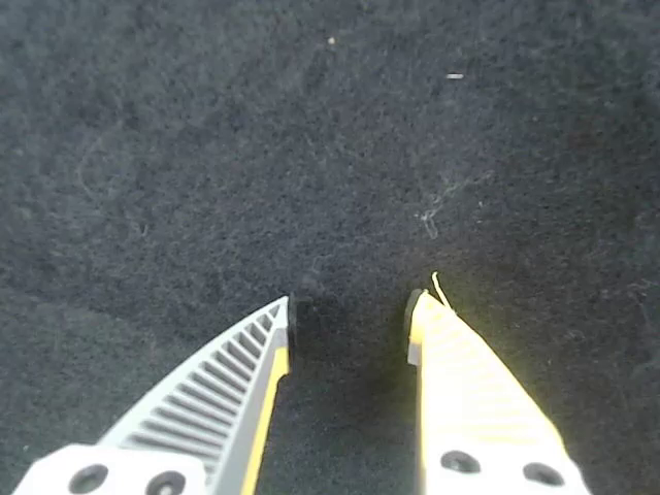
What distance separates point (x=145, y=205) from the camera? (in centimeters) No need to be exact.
13 centimeters
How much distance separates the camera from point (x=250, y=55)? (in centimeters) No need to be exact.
12 centimeters
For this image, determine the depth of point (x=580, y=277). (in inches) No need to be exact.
5 inches
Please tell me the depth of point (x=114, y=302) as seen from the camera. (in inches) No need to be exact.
5 inches
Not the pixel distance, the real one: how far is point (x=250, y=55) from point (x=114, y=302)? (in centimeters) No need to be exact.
8 centimeters
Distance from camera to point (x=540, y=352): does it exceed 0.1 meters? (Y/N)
Y
